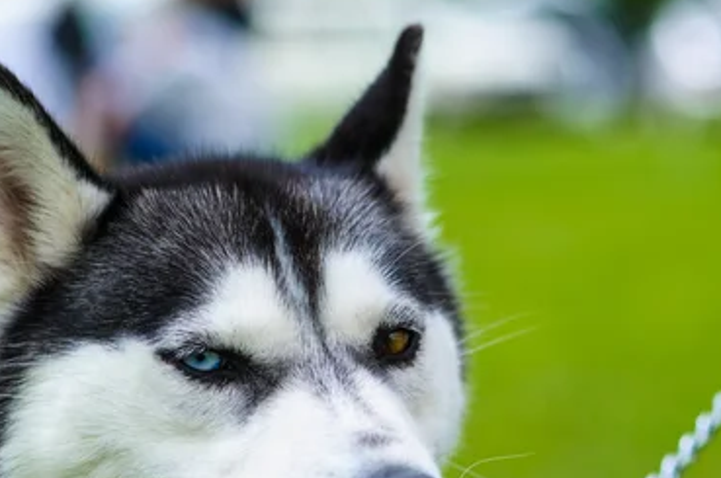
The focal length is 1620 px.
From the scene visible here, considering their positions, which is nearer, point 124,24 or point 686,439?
point 686,439

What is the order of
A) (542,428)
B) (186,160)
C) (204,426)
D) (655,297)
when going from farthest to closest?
1. (655,297)
2. (542,428)
3. (186,160)
4. (204,426)

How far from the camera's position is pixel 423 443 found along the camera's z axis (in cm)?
294

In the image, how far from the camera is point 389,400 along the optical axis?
2.89 m

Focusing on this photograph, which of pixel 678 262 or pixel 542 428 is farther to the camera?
pixel 678 262

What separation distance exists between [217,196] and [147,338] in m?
0.38

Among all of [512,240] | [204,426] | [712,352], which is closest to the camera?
[204,426]

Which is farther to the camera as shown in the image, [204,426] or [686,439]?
[686,439]

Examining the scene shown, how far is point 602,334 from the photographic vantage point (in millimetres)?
10181

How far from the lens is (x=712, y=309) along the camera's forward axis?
35.5 ft

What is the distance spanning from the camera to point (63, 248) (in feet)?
10.2

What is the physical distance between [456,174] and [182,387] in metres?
17.5

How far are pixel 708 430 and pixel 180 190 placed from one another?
1.27 m

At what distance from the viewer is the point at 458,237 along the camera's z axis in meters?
14.3

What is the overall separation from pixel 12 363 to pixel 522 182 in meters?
16.4

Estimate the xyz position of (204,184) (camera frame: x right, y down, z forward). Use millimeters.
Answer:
(-310, -109, 3222)

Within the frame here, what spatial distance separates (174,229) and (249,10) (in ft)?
13.8

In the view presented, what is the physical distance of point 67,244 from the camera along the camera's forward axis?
3.12m

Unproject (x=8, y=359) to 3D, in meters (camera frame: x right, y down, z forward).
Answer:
(-0.66, 0.23, 3.03)

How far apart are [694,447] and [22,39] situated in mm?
5981

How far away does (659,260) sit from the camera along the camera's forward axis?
13.3m

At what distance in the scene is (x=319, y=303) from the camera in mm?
3005

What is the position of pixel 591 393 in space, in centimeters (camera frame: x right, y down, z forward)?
(120, 80, 847)
